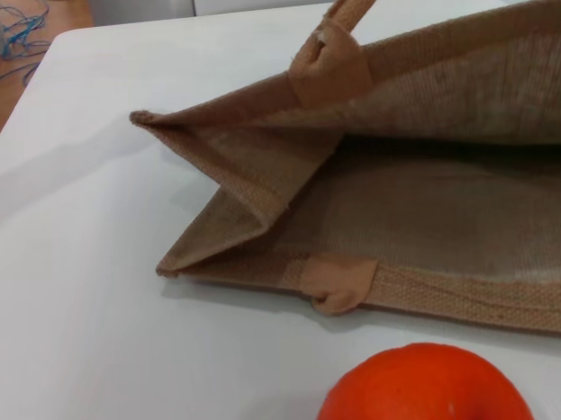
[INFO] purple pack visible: No
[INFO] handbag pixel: (443, 210)
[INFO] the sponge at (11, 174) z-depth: No sponge in this image
